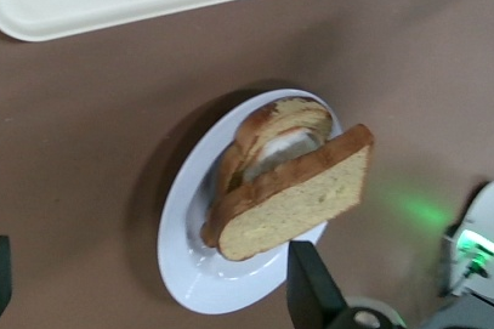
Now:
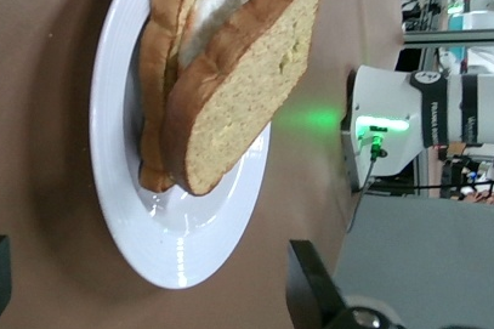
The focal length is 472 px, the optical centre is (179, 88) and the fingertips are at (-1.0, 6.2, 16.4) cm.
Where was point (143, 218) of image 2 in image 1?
[185, 261]
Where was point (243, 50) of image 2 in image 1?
[273, 192]
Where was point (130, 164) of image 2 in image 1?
[195, 222]
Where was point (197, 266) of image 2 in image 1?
[210, 302]
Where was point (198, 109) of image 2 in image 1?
[231, 217]
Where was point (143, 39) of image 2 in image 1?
[225, 154]
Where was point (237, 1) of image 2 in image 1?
[303, 146]
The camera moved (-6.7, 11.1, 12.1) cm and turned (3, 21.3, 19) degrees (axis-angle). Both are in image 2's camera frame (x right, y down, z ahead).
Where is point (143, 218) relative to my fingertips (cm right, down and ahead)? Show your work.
In image 1: (185, 261)
Lens distortion: small
Without the rotation = (185, 261) rotated by (-3, -21.3, -19) degrees = (70, 316)
Parallax in y = 316 - 218 = 98 px
Pixels from centre = 316 - 88 = 228 px
Depth = (focal length * move down - pixels from centre * move ahead) / parallax = (472 * 11.1 - 228 * 12.1) / 98 = (5239.2 - 2758.8) / 98 = 2480.4 / 98 = 25.3 cm
Right of the camera = (x - centre x) * depth / focal length = (143 - 179) * 25.3 / 472 = -1.9 cm
Down from the camera = (y - centre y) * depth / focal length = (218 - 88) * 25.3 / 472 = 7.0 cm
Offset = (right, down, depth) - fingertips = (-1.9, 7.0, 25.3) - (-1.0, 6.2, 16.4) = (-0.9, 0.8, 8.9) cm
Would the fingertips close on that exact spot? no
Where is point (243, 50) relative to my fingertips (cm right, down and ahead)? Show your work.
In image 1: (273, 192)
Lens distortion: small
Without the rotation = (273, 192) rotated by (-3, -21.3, -19) degrees = (132, 209)
Parallax in y = 209 - 50 = 159 px
Pixels from centre = 209 - 88 = 121 px
Depth = (focal length * move down - pixels from centre * move ahead) / parallax = (472 * 11.1 - 121 * 12.1) / 159 = (5239.2 - 1464.1) / 159 = 3775.1 / 159 = 23.7 cm
Right of the camera = (x - centre x) * depth / focal length = (243 - 179) * 23.7 / 472 = 3.2 cm
Down from the camera = (y - centre y) * depth / focal length = (50 - 88) * 23.7 / 472 = -1.9 cm
Offset = (right, down, depth) - fingertips = (3.2, -1.9, 23.7) - (-1.0, 6.2, 16.4) = (4.2, -8.1, 7.3) cm
Would the fingertips close on that exact spot? no
